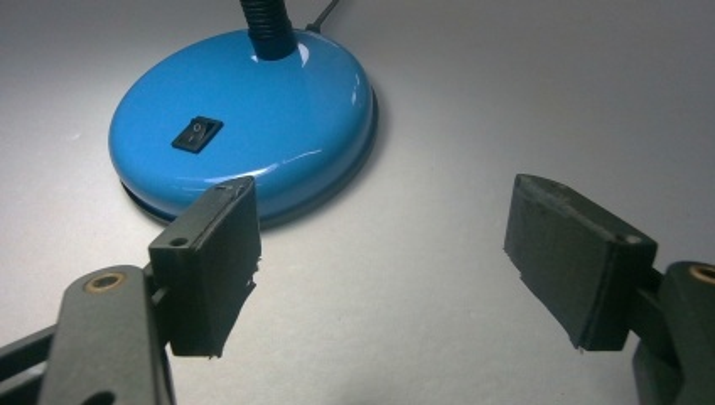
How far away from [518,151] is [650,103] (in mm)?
84

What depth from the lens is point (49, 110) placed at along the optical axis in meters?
0.235

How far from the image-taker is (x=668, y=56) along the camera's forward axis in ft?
0.720

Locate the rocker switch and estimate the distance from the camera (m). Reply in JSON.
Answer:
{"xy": [198, 134], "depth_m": 0.170}

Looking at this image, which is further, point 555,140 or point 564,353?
point 555,140

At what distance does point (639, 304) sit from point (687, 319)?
0.041ft

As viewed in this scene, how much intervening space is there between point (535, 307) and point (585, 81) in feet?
0.483

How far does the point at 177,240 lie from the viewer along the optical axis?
0.070 m

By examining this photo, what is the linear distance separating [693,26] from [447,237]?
23.2 centimetres

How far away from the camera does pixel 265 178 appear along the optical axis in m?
0.158

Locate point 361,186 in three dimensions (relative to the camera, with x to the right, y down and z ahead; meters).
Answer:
(0.002, -0.008, 0.178)

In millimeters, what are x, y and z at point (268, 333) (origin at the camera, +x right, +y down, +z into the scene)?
(-34, 50, 140)

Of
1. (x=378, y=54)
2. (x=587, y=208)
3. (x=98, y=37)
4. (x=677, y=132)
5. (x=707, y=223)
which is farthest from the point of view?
(x=98, y=37)

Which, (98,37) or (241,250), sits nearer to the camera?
(241,250)

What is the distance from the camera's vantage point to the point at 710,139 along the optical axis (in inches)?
7.09

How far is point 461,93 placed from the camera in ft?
0.698

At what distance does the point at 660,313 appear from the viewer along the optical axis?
0.064 m

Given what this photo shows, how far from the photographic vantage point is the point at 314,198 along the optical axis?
0.554 feet
